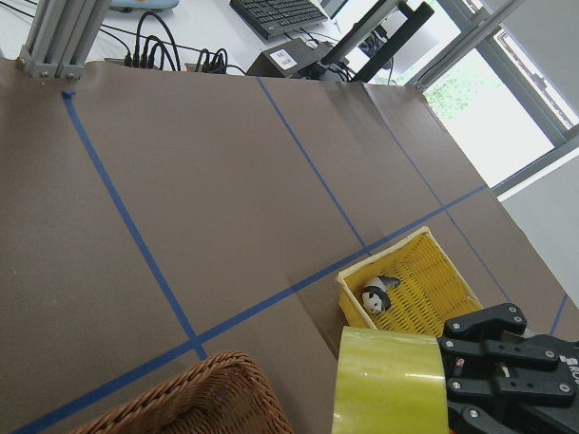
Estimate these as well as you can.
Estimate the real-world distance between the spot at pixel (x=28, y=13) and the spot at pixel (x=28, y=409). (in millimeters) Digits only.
651
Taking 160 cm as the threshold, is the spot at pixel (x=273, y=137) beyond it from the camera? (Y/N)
N
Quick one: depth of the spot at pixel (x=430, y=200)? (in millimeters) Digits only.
1062
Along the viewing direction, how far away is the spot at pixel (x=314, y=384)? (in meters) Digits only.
0.558
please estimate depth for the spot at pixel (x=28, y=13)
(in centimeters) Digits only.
72.4
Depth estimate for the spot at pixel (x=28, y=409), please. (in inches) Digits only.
14.3
